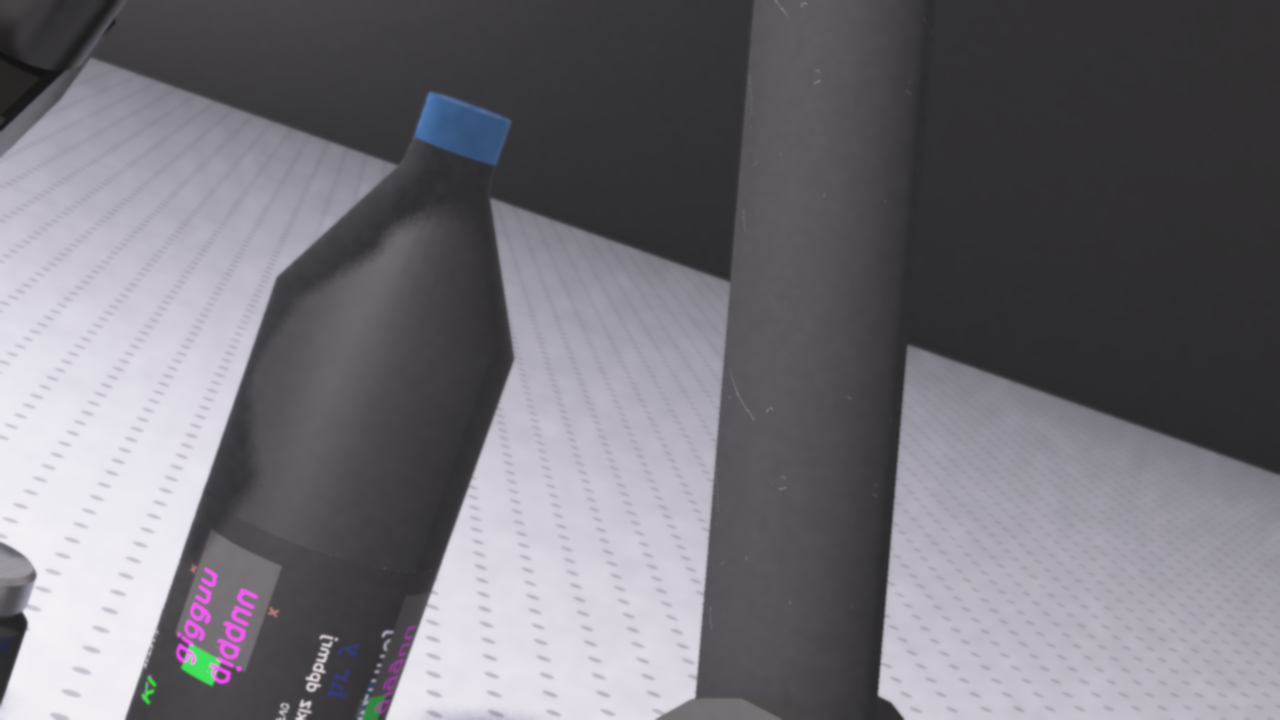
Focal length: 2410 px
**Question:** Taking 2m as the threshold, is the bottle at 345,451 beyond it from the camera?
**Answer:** No

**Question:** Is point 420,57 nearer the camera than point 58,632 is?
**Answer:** No

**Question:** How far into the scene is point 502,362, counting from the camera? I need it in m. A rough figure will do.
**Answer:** 0.83

